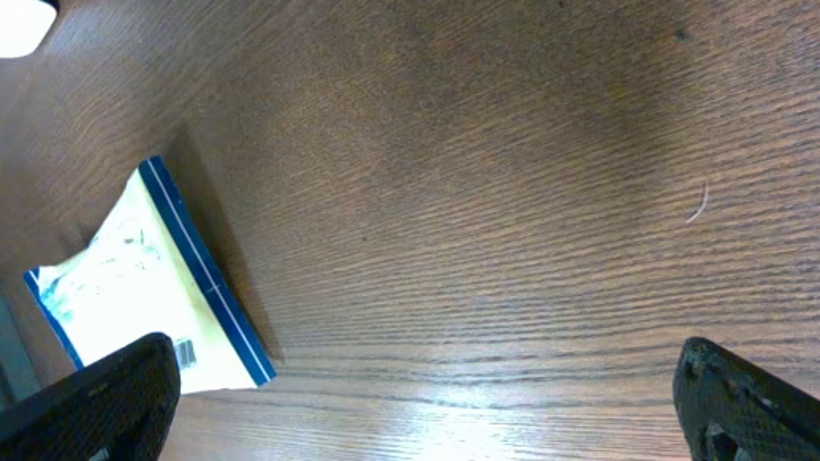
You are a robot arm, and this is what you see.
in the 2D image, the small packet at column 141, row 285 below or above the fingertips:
above
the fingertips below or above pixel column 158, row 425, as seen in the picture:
above
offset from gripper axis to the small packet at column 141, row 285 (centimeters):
left: 17.4; down: 12.0
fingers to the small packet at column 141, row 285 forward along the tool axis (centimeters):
18.2
